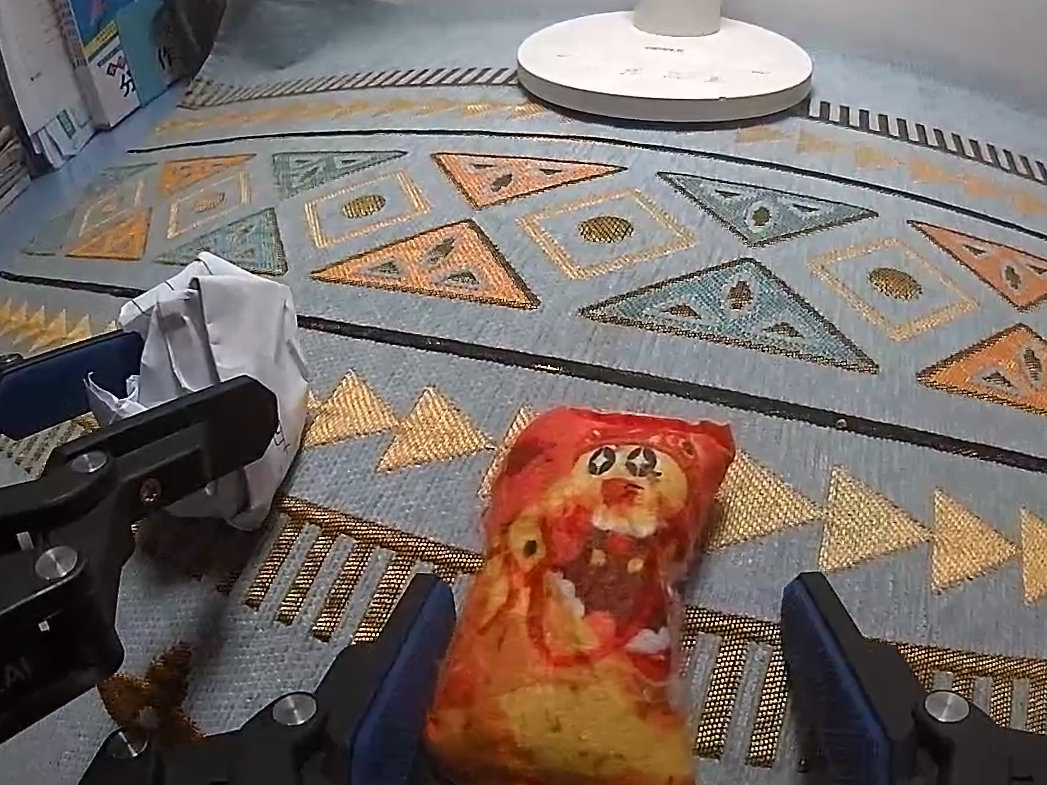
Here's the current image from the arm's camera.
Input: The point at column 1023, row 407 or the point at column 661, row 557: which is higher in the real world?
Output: point at column 661, row 557
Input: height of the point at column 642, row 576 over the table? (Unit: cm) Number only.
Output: 2.4
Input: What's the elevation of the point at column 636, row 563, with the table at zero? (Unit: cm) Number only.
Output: 2.5
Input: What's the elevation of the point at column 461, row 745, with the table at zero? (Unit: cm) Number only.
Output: 1.6
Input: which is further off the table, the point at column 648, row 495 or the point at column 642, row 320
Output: point at column 648, row 495
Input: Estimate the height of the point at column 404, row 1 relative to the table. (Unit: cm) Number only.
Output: 2.3
